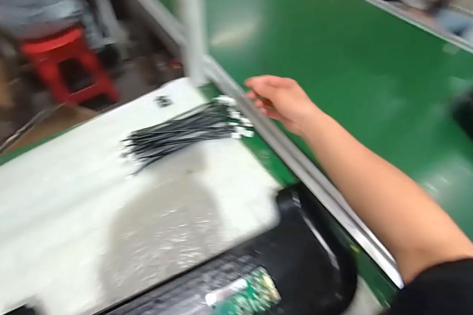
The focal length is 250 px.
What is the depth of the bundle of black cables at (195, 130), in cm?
52.5
